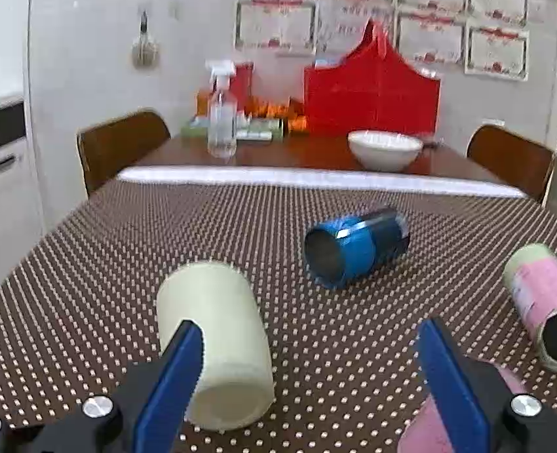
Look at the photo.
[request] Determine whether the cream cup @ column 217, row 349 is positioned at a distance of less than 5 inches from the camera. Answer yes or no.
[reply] no
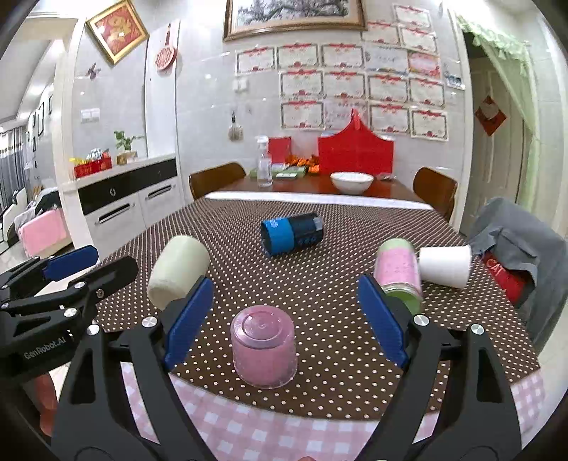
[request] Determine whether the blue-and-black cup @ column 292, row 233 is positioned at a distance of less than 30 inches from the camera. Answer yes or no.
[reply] yes
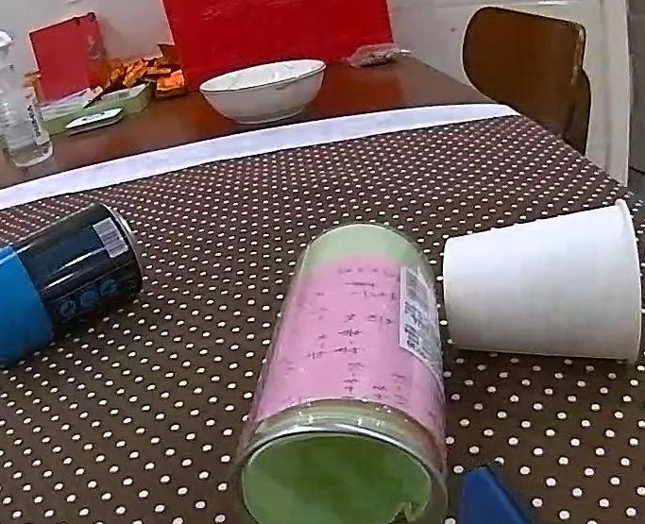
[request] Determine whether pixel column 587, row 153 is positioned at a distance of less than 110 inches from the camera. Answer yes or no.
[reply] yes
